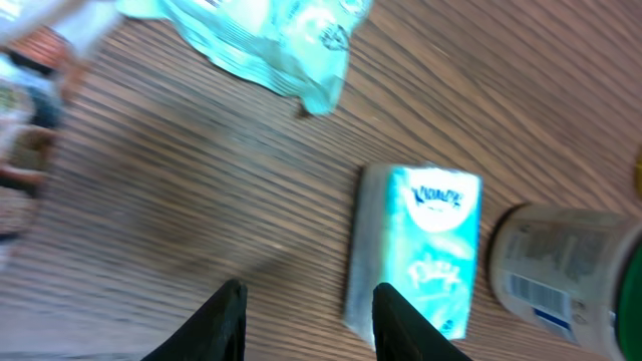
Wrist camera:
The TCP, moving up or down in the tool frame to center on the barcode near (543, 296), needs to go 4 centimeters down.
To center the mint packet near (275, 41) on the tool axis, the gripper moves 2 centimeters left and 7 centimeters up.
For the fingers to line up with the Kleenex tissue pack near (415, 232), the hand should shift 4 centimeters right.
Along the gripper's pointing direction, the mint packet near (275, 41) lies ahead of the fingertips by 5 centimeters.
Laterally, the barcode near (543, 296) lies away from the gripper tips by 11 centimeters right.
